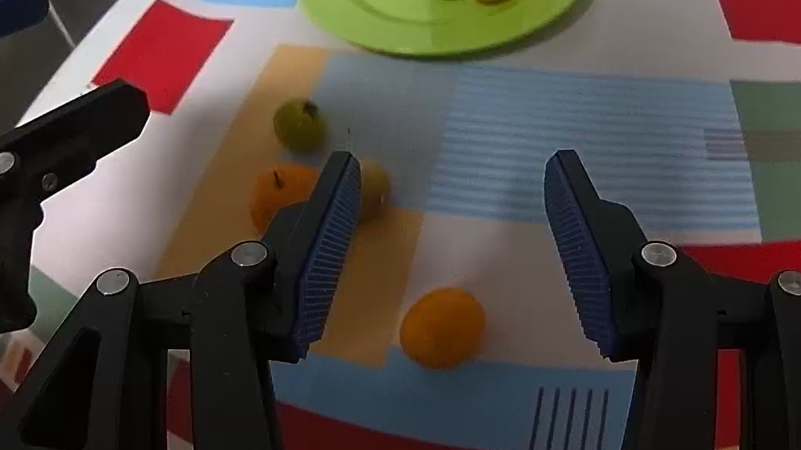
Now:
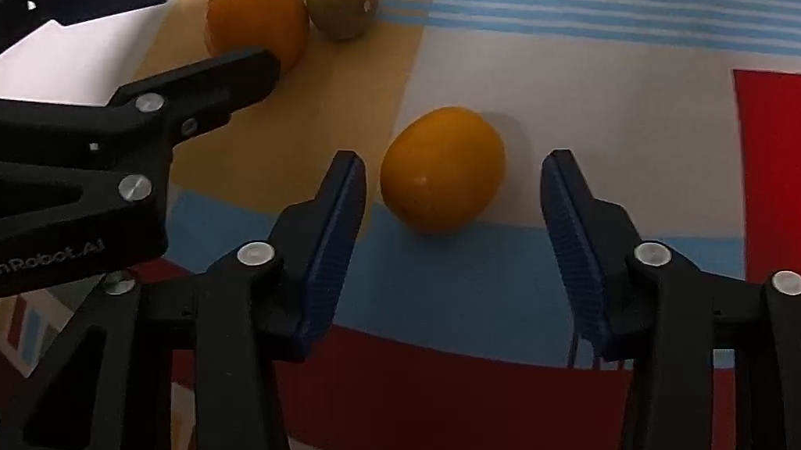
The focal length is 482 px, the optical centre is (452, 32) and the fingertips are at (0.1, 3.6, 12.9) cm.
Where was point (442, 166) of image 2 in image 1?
[441, 326]
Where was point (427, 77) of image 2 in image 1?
[427, 259]
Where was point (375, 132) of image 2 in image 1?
[387, 299]
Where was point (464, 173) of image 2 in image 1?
[458, 330]
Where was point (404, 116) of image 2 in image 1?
[410, 293]
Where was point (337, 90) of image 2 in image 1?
[356, 267]
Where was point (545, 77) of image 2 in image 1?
[518, 259]
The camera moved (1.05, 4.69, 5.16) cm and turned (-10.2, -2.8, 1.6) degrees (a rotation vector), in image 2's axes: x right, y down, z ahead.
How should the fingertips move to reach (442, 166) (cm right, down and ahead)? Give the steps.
Same point in image 1: (441, 326)
Lens distortion: too large to triangulate
Estimated depth ≈ 11.4 cm
Right of the camera = (x - centre x) × depth / focal length = (442 - 452) × 11.4 / 482 = -0.2 cm
Down from the camera = (y - centre y) × depth / focal length = (166 - 32) × 11.4 / 482 = 3.2 cm
Offset = (right, down, depth) - fingertips = (-0.2, 3.2, 11.4) - (0.1, 3.6, 12.9) = (-0.3, -0.4, -1.5) cm
Would closing now pinch that exact spot? yes
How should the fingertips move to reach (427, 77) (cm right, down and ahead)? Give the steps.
Same point in image 1: (427, 259)
Lens distortion: too large to triangulate
Estimated depth ≈ 16.2 cm
Right of the camera = (x - centre x) × depth / focal length = (427 - 452) × 16.2 / 482 = -0.8 cm
Down from the camera = (y - centre y) × depth / focal length = (77 - 32) × 16.2 / 482 = 1.5 cm
Offset = (right, down, depth) - fingertips = (-0.8, 1.5, 16.2) - (0.1, 3.6, 12.9) = (-0.9, -2.1, 3.3) cm
Would closing now pinch that exact spot? no
